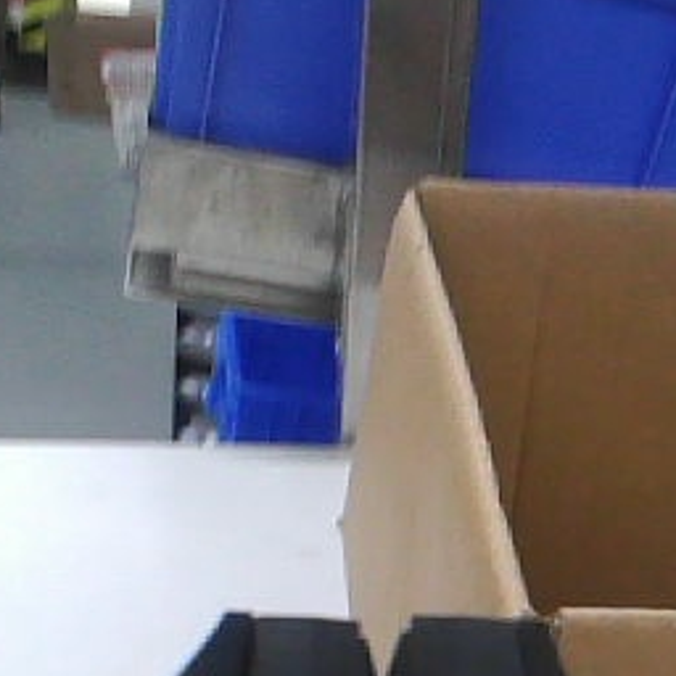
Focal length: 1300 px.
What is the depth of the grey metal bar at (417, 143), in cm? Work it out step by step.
True size ≈ 6.2 cm
Opposite edges: (360, 139), (463, 147)
Apparent size = √((463 - 360)² + (147 - 139)²) = 103 px
Depth = focal length · true size / apparent size = 1300 · 6.2 / 103 = 78.3 cm
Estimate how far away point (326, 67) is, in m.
0.800
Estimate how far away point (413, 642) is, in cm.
10.3
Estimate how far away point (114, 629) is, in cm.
67.5
